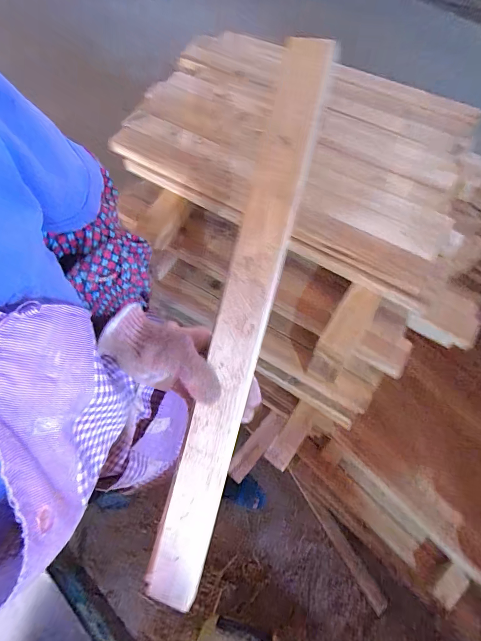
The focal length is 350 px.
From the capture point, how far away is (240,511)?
119.9cm

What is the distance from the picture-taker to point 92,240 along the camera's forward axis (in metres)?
0.340

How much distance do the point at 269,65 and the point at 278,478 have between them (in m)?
1.187

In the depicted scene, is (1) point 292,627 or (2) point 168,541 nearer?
(2) point 168,541

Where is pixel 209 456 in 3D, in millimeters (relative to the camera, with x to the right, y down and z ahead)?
(-27, 120, 308)

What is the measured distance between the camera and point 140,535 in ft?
3.883

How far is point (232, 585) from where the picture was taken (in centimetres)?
110.1

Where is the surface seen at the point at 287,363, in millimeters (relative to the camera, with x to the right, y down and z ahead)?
(74, 68, 543)

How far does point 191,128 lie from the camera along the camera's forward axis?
55.2cm

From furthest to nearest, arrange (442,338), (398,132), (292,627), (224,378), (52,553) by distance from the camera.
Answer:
(292,627) → (398,132) → (442,338) → (224,378) → (52,553)

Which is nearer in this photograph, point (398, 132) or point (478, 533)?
point (398, 132)

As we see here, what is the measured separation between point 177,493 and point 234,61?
72.1 cm

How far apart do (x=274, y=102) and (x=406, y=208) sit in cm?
29.0

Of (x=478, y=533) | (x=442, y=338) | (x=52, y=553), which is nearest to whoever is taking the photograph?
(x=52, y=553)

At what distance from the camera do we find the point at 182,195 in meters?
0.531

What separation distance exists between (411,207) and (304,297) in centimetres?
18.6

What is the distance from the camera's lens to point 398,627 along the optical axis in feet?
3.490

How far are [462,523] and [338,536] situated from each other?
22.71 inches

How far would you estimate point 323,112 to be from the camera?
1.832ft

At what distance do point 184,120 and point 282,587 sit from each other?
1.326 m

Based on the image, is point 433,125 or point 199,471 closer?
point 199,471

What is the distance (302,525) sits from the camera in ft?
3.898

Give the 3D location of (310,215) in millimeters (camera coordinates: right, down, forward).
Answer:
(94, -141, 468)
